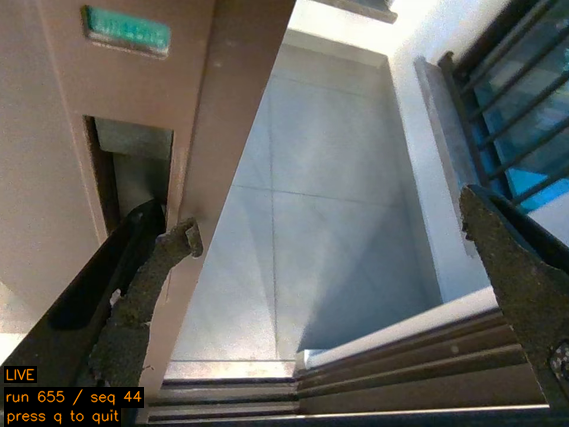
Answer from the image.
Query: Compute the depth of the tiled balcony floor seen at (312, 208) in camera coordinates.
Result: 5.3 feet.
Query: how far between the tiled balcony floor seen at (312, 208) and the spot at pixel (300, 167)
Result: They're about 0.7 feet apart.
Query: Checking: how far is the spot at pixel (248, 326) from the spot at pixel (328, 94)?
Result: Roughly 4.2 feet in a straight line.
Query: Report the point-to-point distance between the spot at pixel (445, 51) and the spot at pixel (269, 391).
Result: It's about 5.8 feet.
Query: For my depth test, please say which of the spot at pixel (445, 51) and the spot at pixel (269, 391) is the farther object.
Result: The farther one is the spot at pixel (445, 51).
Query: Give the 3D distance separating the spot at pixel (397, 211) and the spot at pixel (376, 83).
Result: Somewhere around 2.7 feet.
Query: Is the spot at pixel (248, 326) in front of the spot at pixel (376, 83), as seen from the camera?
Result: Yes.
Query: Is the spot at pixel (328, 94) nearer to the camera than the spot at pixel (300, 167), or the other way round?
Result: Should be the spot at pixel (300, 167).
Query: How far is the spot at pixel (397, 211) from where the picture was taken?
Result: 5.9 feet, roughly.
